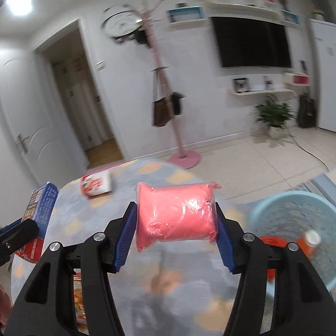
Question: Checking: how far is the white-red packet at pixel (97, 185) from my camera right now?
[a] 73mm
[b] 347mm
[c] 159mm
Answer: [b]

Question: What's farther from the viewpoint: the spot at pixel (252, 194) or the spot at pixel (288, 221)?
[a] the spot at pixel (288, 221)
[b] the spot at pixel (252, 194)
Answer: [b]

Question: The spot at pixel (176, 233) — depth?
[a] 97mm
[b] 188mm
Answer: [a]

Question: Range to the spot at pixel (303, 210)?
[a] 143mm
[b] 292mm
Answer: [b]

Question: whether the spot at pixel (127, 55) is farther from the viewer than the spot at pixel (227, 217)
[a] No
[b] Yes
Answer: [b]

